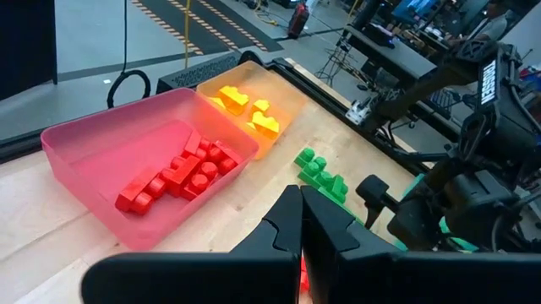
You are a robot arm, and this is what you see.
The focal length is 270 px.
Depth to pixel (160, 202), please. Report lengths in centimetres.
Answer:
40.2
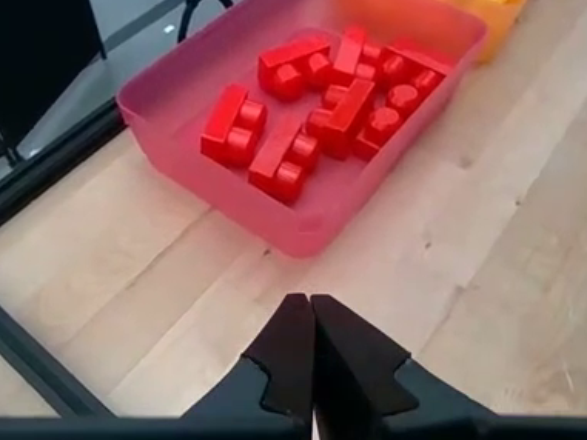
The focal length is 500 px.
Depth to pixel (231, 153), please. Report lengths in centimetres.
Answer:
39.7
